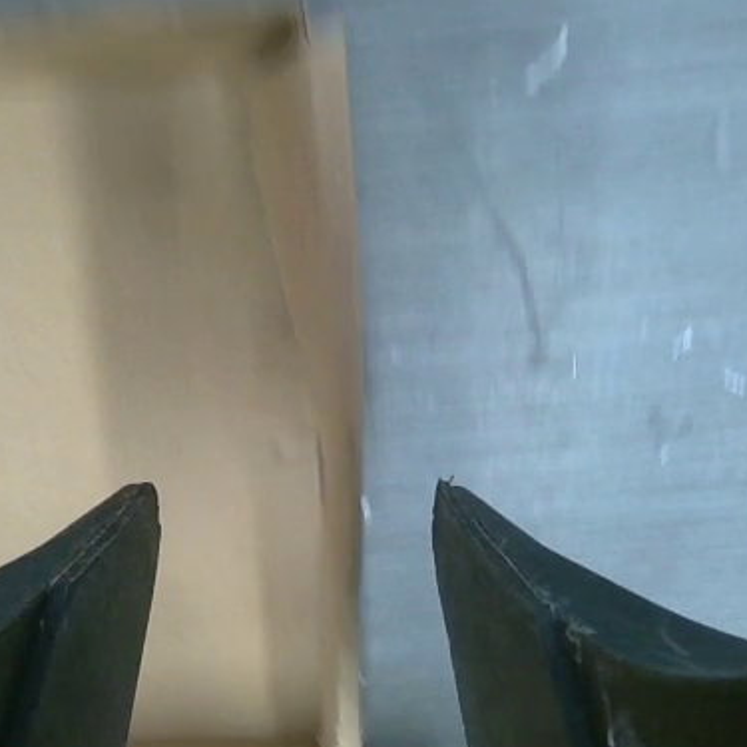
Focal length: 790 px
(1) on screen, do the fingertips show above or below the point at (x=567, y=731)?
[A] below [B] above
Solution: [B]
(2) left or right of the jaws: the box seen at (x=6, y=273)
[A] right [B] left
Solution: [B]
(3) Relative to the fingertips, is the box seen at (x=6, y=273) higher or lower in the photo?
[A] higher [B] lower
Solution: [A]
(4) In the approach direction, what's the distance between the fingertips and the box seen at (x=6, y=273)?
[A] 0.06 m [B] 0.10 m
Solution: [A]
